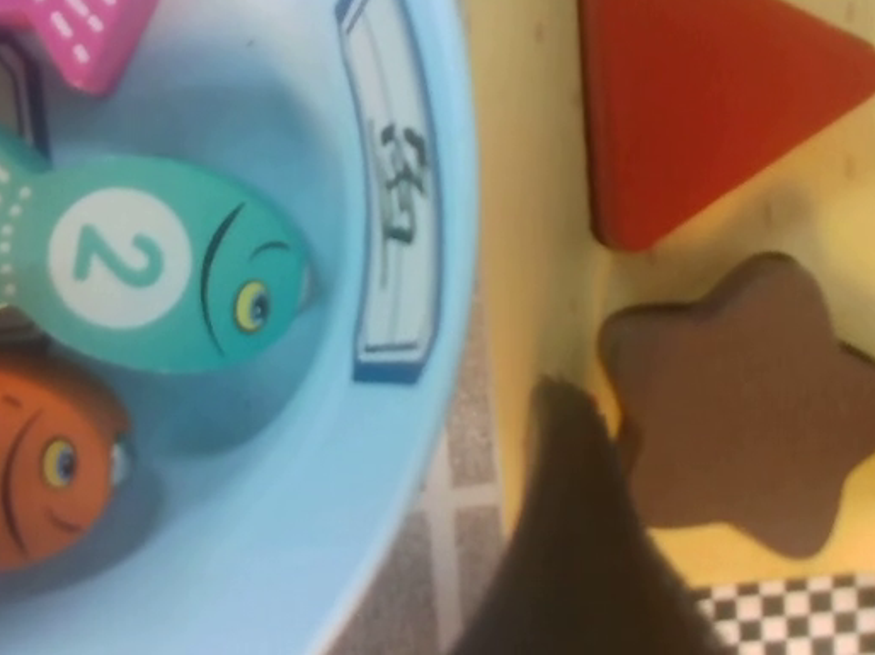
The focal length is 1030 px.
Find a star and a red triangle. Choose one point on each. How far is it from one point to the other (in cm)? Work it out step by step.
Star: at (754, 412), depth ≈ 11.6 cm
Red triangle: at (714, 77), depth ≈ 11.2 cm
Gap across the image ≈ 3.7 cm
Depth gap = 11.6 - 11.2 = 0.4 cm
Straight-line distance = √(gap across the image² + depth gap²) = √(3.7² + 0.4²) = 3.7 cm
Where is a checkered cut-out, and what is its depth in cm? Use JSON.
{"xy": [834, 613], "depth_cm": 12.6}
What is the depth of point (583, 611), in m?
0.07
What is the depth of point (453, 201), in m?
0.08
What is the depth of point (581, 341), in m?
0.12
